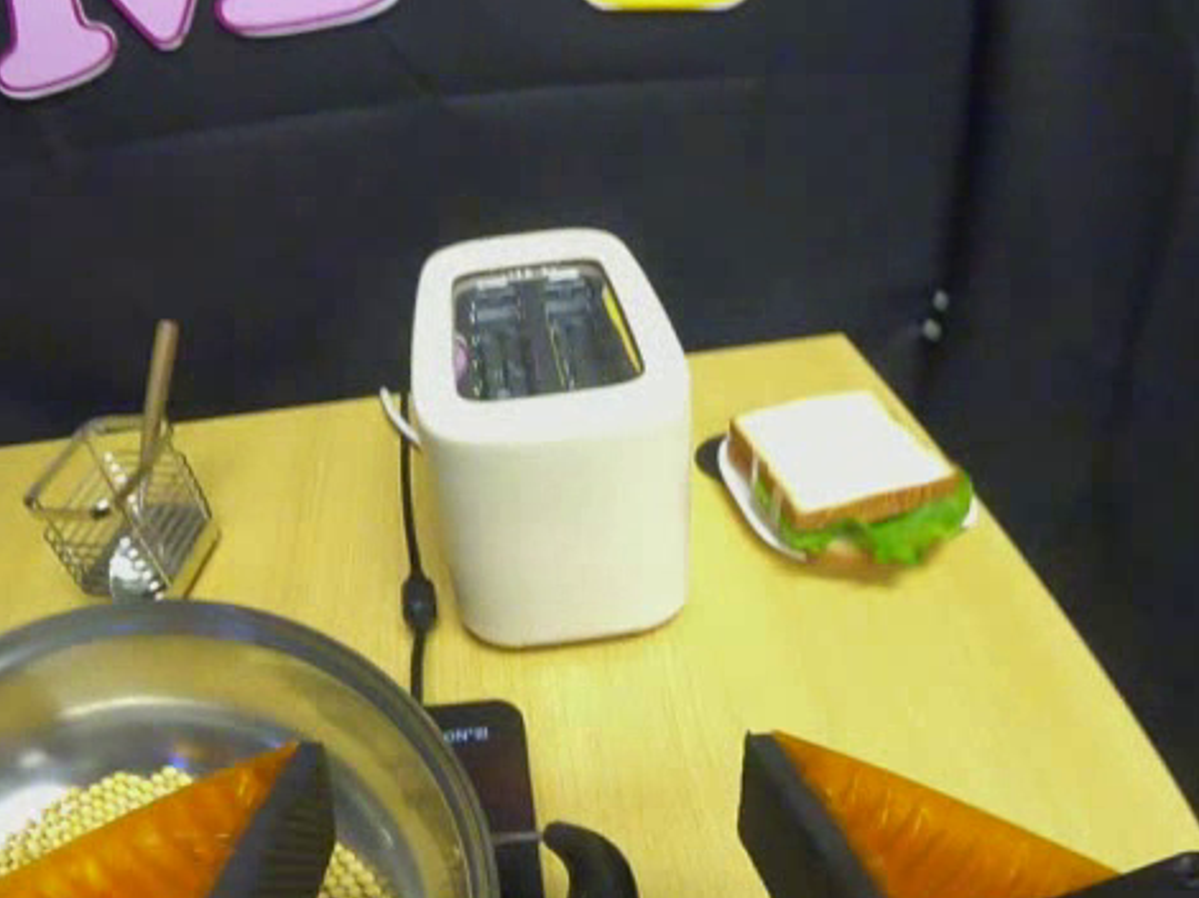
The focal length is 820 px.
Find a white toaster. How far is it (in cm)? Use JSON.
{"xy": [549, 371], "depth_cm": 36.2}
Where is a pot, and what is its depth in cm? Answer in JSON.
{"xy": [164, 682], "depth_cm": 29.1}
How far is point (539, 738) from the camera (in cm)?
36.3
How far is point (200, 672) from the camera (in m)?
0.29
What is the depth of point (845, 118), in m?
0.72
